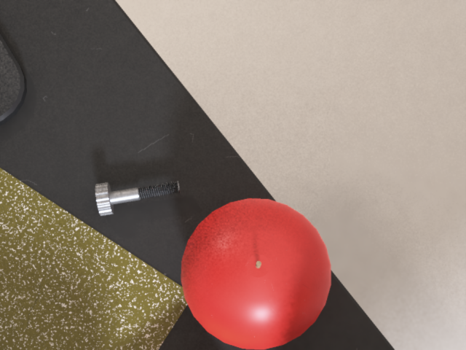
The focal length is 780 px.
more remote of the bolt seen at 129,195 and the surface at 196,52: The surface at 196,52.
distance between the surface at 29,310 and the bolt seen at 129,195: 9.0 centimeters.
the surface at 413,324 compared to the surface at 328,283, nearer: The surface at 328,283.
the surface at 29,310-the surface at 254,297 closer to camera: The surface at 254,297.
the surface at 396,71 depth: 139.5 centimeters.
